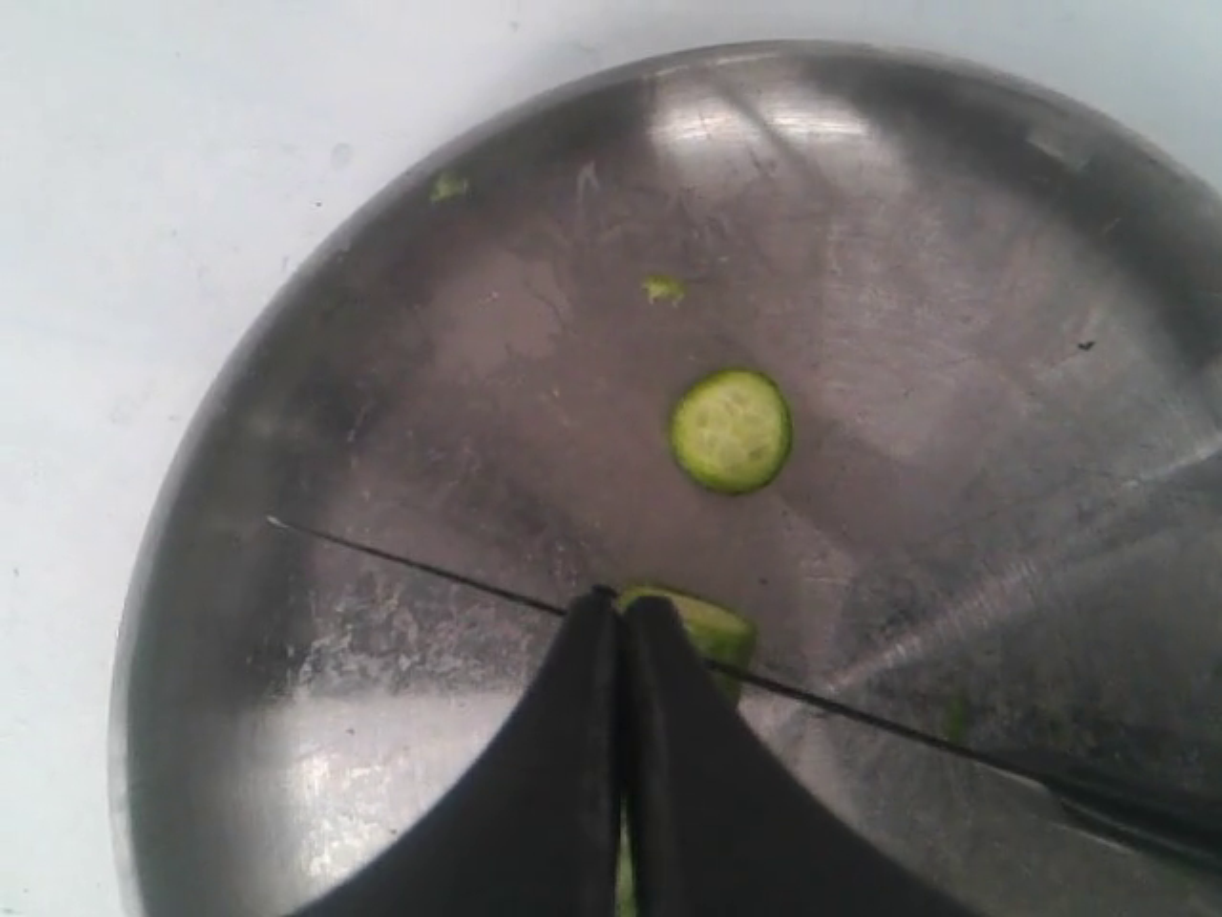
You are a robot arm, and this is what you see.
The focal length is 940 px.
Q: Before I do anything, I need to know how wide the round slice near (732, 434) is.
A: 2.5 cm
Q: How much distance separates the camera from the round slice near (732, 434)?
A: 19.2 cm
